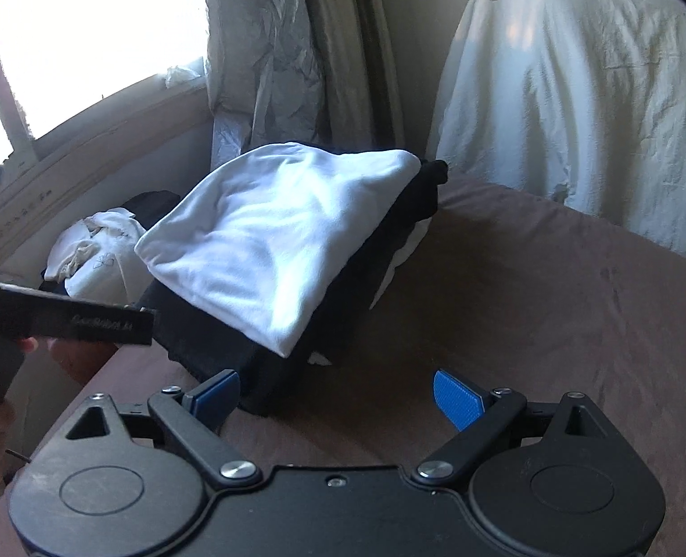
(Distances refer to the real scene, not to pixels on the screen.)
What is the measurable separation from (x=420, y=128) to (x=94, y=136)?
971 millimetres

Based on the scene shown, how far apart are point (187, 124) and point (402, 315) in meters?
0.873

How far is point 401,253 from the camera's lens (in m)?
0.502

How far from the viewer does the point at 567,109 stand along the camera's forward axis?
0.510m

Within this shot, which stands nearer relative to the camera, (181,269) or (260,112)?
(181,269)

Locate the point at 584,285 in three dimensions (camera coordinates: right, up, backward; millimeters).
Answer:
(369, -7, -405)

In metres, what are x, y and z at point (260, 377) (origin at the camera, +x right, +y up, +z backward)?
(-0.079, -0.095, -0.299)

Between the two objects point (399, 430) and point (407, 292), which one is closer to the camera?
point (399, 430)

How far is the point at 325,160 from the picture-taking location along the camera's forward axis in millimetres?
471

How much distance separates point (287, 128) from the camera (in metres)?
0.966

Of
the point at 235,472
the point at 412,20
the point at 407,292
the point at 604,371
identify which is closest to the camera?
the point at 235,472

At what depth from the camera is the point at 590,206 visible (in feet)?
1.872

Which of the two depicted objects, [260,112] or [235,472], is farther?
[260,112]

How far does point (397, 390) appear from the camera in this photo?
1.178 feet

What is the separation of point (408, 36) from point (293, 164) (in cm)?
73.2

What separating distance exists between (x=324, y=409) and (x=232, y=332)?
0.133 m

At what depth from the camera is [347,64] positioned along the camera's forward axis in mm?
859

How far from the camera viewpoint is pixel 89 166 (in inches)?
25.10

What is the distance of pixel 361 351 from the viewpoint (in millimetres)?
403

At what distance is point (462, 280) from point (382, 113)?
2.493 feet

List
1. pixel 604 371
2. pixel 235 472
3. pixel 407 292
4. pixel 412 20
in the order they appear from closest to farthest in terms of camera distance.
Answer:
pixel 235 472 → pixel 604 371 → pixel 407 292 → pixel 412 20

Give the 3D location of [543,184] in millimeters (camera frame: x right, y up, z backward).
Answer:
(466, 223, -647)

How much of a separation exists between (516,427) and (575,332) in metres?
0.379
